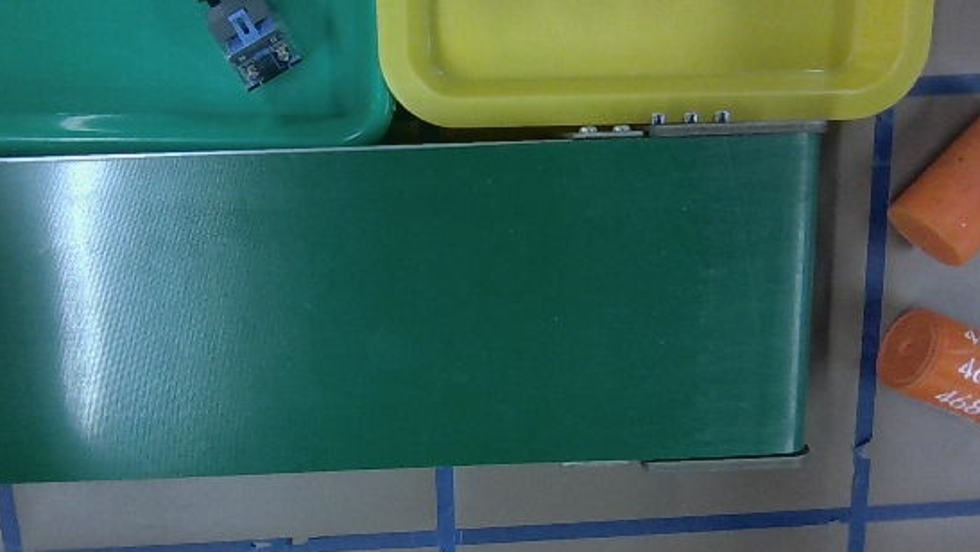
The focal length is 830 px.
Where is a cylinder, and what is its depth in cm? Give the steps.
Location: (943, 362)
Endpoints: (945, 408), (977, 328)
Size in the image = √((977 - 945)² + (408 - 328)²) = 86 px
Real size ≈ 4.5 cm
Depth = focal length · real size / size in the image = 830 · 4.5 / 86 = 43.4 cm
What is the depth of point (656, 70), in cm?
42.8
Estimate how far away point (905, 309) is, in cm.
46.3
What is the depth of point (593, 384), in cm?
38.8
